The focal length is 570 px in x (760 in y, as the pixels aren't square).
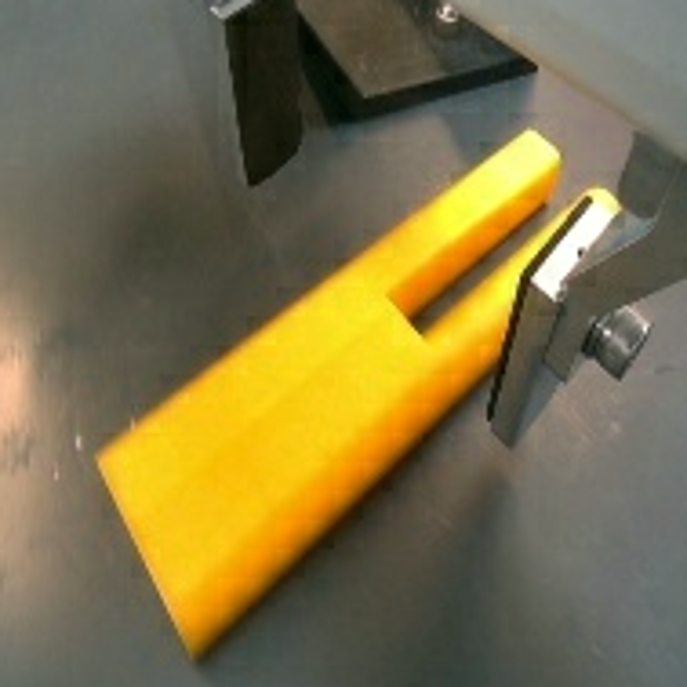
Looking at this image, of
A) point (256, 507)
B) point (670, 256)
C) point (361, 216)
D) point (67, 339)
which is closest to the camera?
point (670, 256)

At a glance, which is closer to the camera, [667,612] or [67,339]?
[667,612]

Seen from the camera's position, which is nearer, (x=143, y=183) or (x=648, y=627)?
(x=648, y=627)

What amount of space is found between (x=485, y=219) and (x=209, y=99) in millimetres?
113

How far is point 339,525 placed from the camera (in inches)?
5.25

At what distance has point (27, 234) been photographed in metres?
0.180

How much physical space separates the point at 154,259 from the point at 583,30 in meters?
0.141

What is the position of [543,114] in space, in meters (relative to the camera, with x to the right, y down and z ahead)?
(0.076, -0.065, 0.215)

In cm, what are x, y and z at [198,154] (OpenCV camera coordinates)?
(-5.1, -4.9, 20.0)

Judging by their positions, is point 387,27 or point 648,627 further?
point 387,27

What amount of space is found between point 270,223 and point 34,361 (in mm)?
75

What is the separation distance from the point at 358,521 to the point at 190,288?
0.245ft

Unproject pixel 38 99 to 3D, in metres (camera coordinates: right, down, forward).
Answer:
(-0.114, -0.068, 0.215)

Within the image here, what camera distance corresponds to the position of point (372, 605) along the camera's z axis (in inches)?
4.89

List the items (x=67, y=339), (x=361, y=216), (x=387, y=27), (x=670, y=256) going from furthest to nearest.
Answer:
(x=387, y=27), (x=361, y=216), (x=67, y=339), (x=670, y=256)

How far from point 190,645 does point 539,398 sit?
8.5cm

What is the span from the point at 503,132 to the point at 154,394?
0.141 metres

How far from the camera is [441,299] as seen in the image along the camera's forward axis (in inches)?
6.51

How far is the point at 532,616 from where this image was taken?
0.123 metres

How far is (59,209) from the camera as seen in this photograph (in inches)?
7.33

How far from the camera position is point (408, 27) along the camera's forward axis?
0.230 metres

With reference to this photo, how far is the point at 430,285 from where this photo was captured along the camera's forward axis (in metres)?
0.158

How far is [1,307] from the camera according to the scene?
0.165m
